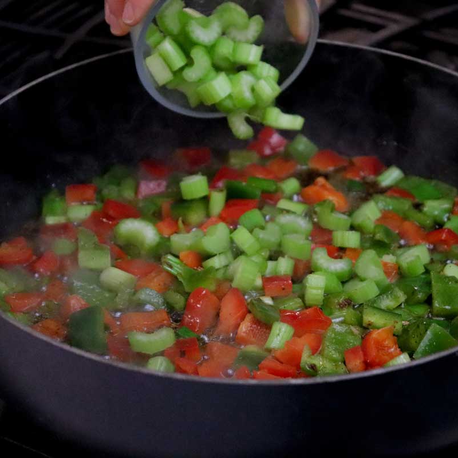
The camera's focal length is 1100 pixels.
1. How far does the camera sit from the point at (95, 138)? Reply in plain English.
Measured from the camera, the point at (95, 138) is 25.5 inches away.
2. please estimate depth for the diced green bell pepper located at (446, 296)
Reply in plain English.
From the lens, the diced green bell pepper located at (446, 296) is about 22.0 inches away.
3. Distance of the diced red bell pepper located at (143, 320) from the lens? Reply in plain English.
Seen from the camera, the diced red bell pepper located at (143, 320) lies at a depth of 21.5 inches.
